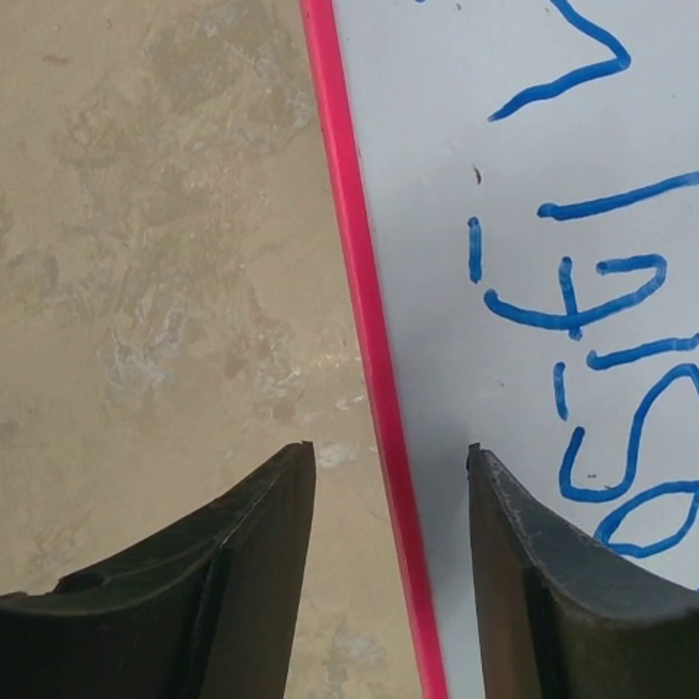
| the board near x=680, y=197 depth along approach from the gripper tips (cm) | 6.6 |
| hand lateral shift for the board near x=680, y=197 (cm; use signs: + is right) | +7.9 |
